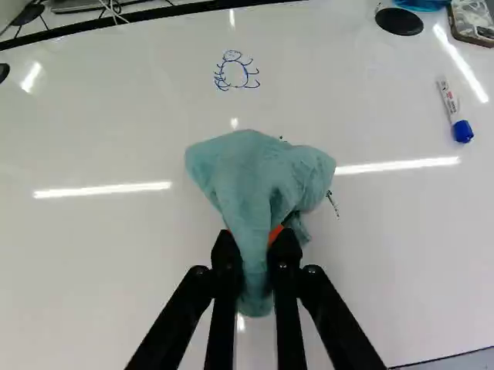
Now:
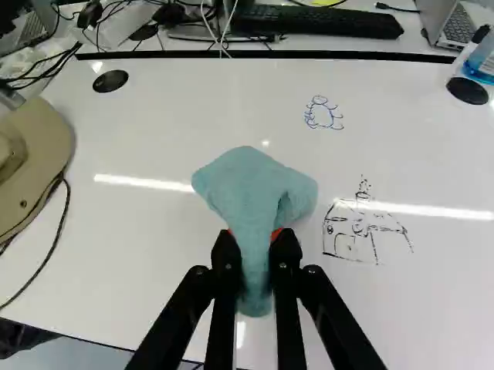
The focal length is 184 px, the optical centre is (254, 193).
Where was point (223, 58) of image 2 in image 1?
[120, 24]
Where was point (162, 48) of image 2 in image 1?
[46, 27]
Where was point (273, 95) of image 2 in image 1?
[177, 58]
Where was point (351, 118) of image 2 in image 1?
[268, 72]
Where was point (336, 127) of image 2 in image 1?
[251, 85]
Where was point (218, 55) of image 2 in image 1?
[113, 23]
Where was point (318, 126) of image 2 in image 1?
[230, 88]
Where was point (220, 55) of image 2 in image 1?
[115, 22]
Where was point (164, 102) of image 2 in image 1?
[47, 90]
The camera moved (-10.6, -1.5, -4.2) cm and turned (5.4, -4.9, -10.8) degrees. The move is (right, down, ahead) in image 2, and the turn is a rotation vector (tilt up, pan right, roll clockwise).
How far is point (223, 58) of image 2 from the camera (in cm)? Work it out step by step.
Match in image 1: (120, 24)
Lens distortion: too large to triangulate
Estimated depth ≈ 47.9 cm
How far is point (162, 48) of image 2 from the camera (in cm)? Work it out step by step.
Match in image 1: (46, 27)
Lens distortion: too large to triangulate
Estimated depth ≈ 49.0 cm
